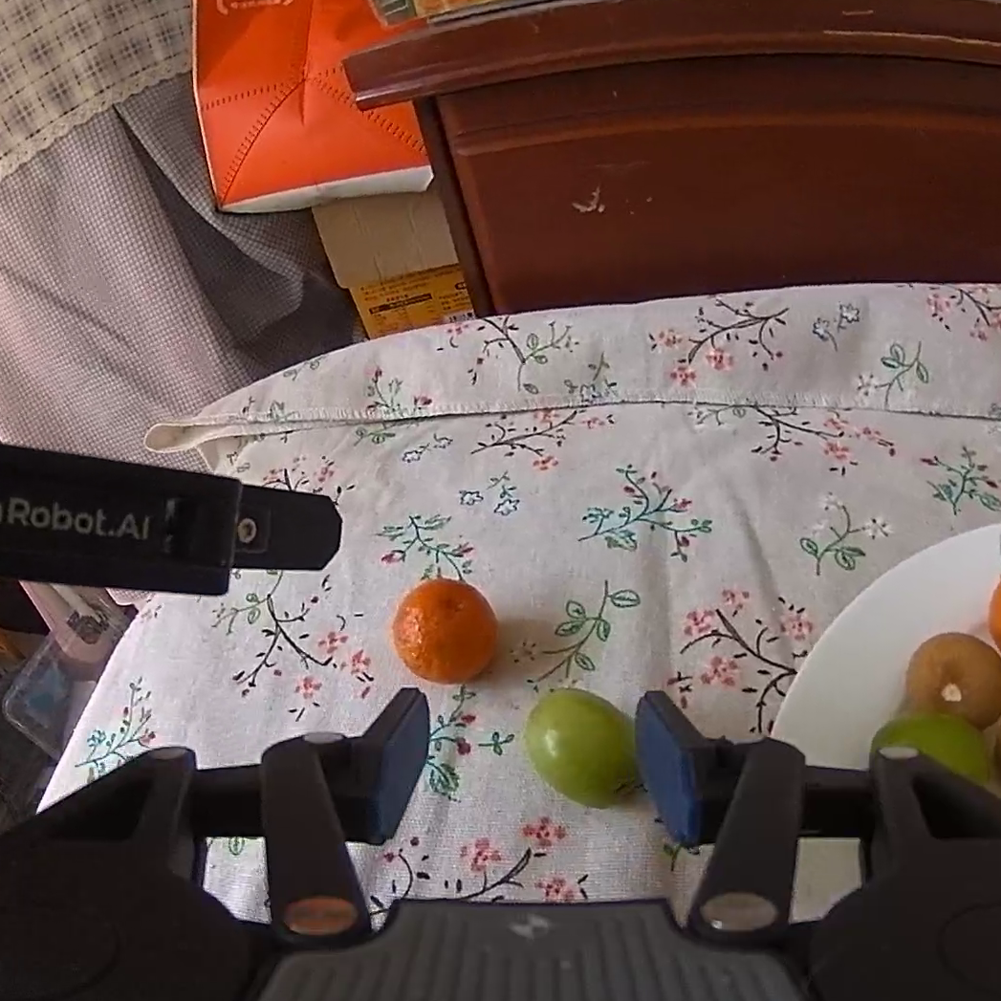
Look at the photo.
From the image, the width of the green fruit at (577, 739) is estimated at 1.4 inches.
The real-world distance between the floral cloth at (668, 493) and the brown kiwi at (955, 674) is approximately 5.3 inches.
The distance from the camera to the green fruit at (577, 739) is 7.1 inches.
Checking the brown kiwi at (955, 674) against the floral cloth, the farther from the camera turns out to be the floral cloth.
